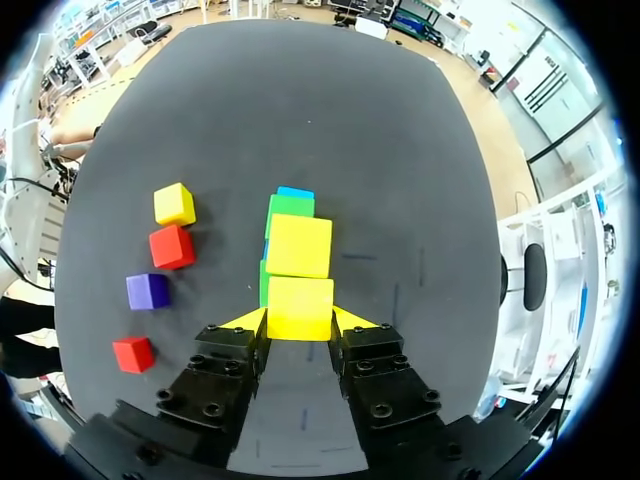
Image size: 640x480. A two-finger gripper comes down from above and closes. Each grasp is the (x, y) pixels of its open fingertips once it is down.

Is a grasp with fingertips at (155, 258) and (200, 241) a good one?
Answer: Yes

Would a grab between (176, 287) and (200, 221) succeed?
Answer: No

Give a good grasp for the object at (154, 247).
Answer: [[149, 252], [209, 242]]

